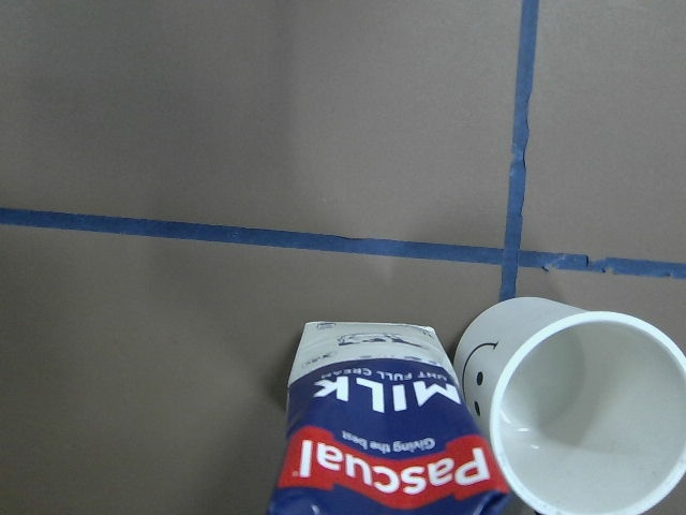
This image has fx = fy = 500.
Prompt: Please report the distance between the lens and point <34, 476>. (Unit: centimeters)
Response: About 30.0 cm

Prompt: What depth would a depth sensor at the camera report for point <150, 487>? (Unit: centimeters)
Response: About 30.2 cm

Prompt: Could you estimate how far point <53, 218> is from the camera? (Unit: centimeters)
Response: About 29.3 cm

